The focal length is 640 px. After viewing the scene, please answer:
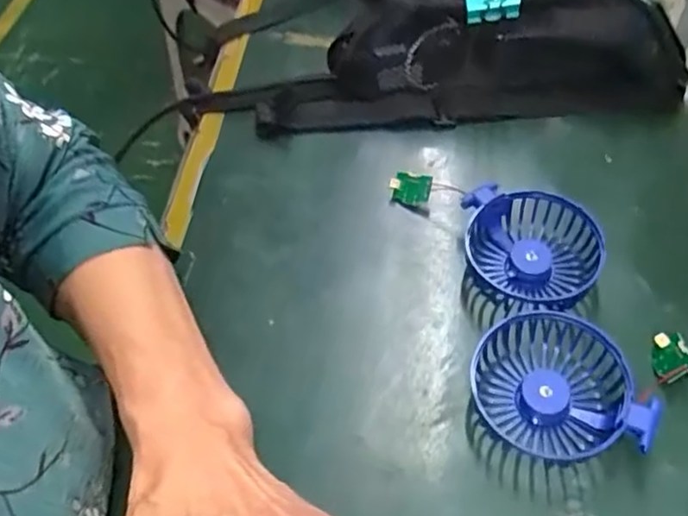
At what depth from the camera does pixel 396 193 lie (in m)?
0.470

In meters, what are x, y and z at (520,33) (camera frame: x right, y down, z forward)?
(0.141, -0.179, 0.498)

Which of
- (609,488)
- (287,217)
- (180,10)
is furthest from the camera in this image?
(180,10)

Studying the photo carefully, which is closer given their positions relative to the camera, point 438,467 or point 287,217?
point 438,467

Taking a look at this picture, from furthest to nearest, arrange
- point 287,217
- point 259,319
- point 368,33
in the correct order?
1. point 368,33
2. point 287,217
3. point 259,319

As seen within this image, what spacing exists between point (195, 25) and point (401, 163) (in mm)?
885

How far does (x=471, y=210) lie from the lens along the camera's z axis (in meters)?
0.435

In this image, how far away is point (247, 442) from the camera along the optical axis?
30.5 centimetres

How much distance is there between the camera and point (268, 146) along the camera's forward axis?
51.6 cm

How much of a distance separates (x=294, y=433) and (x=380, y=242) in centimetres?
14.7

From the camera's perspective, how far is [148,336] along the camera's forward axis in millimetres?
322

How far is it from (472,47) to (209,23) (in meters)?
0.821

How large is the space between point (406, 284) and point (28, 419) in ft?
0.758

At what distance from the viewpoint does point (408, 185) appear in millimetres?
466

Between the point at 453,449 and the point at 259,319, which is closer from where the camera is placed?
the point at 453,449

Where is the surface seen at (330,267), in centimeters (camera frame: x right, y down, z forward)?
(-0.9, 0.6, 43.7)

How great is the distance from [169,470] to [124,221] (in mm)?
144

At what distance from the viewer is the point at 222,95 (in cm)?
53.5

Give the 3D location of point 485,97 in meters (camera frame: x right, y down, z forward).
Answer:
(0.115, -0.131, 0.512)

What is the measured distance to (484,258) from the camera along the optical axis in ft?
1.410

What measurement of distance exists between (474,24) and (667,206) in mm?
203

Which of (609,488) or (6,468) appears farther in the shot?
(609,488)

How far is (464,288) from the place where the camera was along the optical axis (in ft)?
1.387
